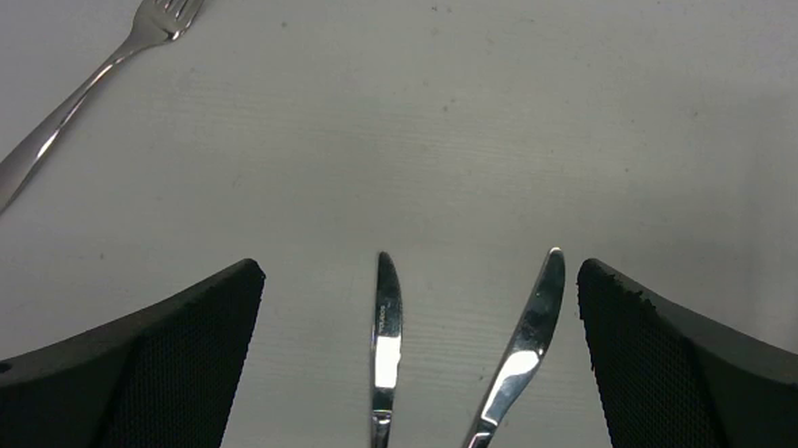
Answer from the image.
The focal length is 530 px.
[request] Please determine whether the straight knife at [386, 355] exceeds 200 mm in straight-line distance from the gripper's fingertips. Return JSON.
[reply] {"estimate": false}
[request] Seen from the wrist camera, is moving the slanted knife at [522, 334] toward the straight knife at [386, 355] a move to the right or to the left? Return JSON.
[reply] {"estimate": "left"}
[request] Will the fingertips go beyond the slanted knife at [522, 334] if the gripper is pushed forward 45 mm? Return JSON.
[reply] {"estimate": false}
